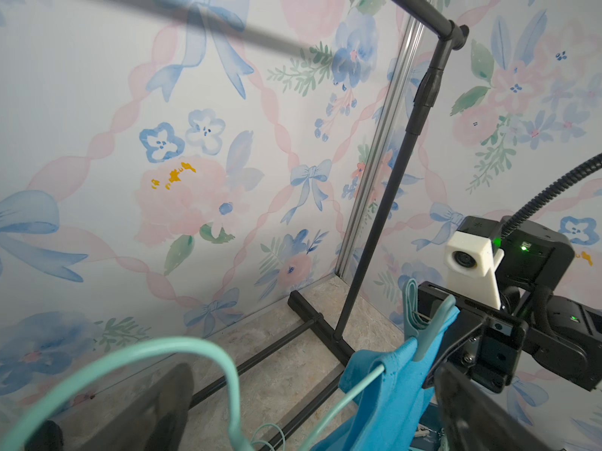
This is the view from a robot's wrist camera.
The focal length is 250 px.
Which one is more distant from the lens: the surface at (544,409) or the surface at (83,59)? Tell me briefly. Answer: The surface at (544,409) is the farther one.
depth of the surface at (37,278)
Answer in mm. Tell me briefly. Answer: Roughly 388 mm.
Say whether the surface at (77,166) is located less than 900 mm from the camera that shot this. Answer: Yes
